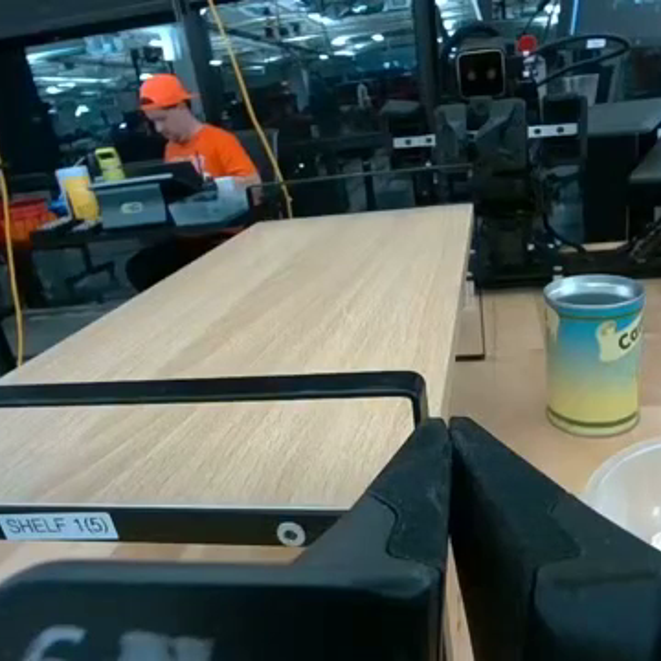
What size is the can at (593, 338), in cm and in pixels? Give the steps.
True size ≈ 11.4 cm
Opposite edges: (593, 276), (593, 436)
Size in the image = 436 - 276 = 160 px
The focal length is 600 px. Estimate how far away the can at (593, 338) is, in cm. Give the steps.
Distance = focal length × true size / size in the image = 600 × 11.4 / 160 = 42.8 cm
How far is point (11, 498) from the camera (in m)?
0.17
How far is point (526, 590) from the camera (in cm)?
6.1
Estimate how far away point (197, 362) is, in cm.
24.9
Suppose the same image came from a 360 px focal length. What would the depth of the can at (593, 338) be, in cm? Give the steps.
Distance = focal length × true size / size in the image = 360 × 11.4 / 160 = 25.6 cm
